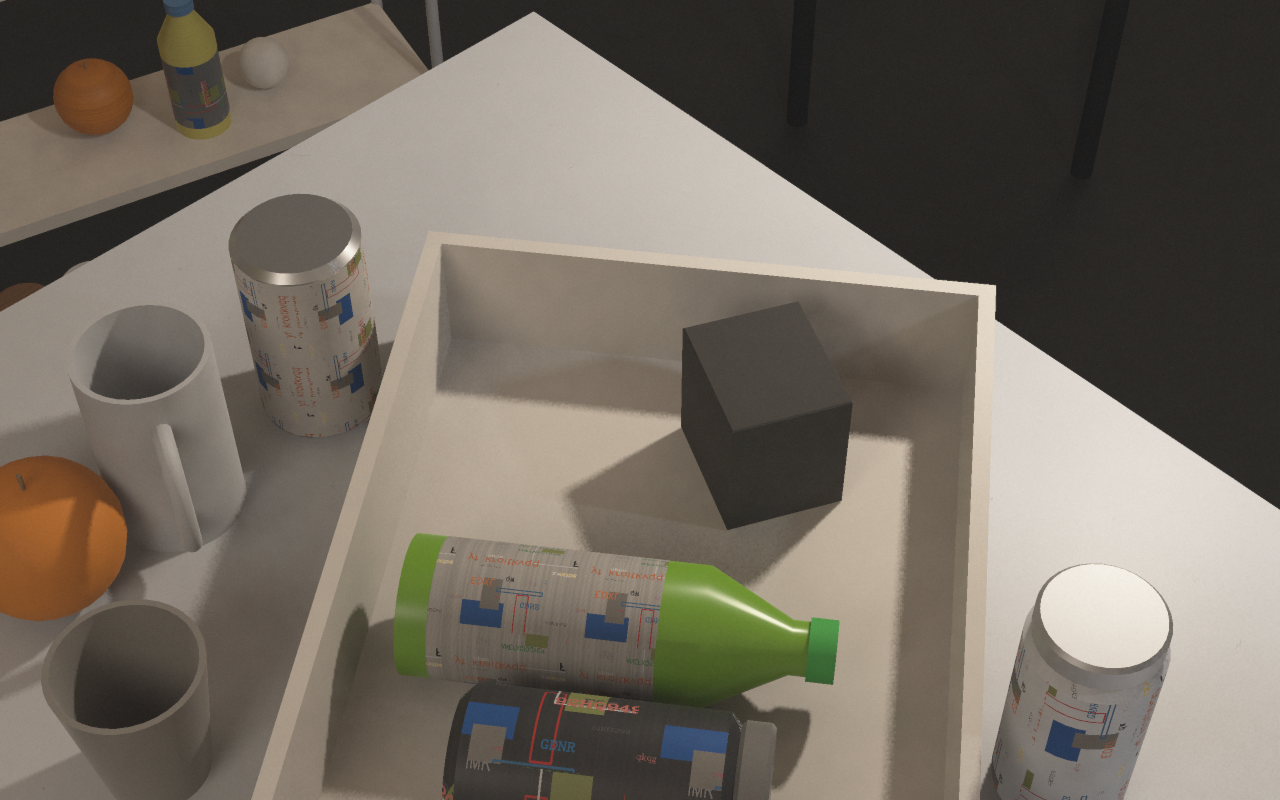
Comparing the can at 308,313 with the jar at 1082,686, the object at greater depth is the can.
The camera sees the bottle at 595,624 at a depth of 892 mm.
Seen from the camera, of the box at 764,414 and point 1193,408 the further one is point 1193,408.
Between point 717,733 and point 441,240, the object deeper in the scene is point 441,240.
